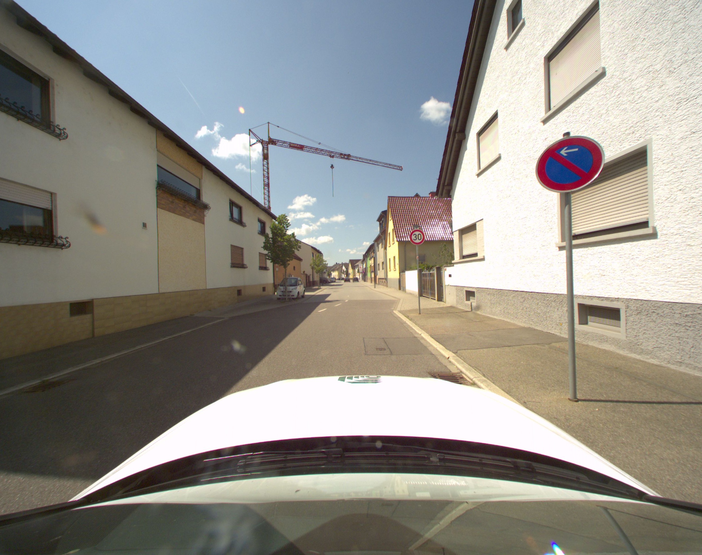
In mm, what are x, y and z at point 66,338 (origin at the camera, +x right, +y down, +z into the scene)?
(-7100, 1516, 6444)

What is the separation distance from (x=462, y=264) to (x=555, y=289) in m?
4.76

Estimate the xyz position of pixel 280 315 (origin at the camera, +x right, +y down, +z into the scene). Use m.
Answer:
(-3.20, 1.65, 11.15)

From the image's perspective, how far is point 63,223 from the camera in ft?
21.3

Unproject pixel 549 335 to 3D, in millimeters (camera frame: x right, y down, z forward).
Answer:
(4163, 1266, 5645)

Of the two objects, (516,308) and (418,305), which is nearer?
(516,308)

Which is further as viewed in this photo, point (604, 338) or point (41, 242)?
point (41, 242)

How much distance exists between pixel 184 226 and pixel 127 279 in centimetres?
365

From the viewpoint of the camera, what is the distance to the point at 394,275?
28621mm

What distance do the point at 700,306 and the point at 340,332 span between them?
6.32 meters

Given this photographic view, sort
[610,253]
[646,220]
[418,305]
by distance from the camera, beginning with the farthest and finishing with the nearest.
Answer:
[418,305] > [610,253] > [646,220]

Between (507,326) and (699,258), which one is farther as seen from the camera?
(507,326)

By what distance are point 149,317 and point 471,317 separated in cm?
1088

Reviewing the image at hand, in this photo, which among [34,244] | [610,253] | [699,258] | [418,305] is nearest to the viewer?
[699,258]

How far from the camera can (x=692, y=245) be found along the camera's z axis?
3.43 meters

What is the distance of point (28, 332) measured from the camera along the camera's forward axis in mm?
5689

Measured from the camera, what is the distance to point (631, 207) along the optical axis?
4.28 m

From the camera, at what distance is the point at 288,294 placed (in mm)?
17733

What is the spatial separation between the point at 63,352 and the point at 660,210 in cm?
1141

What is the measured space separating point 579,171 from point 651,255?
2270 mm

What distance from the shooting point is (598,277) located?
4.73 m

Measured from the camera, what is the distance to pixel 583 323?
5129mm

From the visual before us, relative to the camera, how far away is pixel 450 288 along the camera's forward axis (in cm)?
1180
